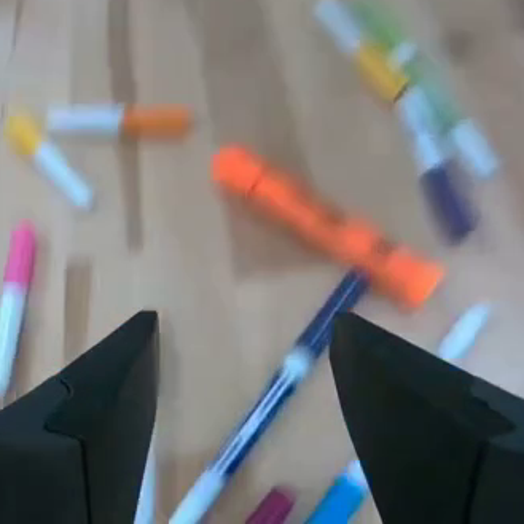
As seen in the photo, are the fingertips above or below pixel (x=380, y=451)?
above
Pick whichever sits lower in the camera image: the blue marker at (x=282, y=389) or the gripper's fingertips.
the blue marker at (x=282, y=389)
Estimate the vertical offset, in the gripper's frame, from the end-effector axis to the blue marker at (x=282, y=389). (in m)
0.08 down
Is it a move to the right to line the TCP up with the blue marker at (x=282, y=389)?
yes
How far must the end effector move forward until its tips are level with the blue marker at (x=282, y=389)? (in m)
0.08
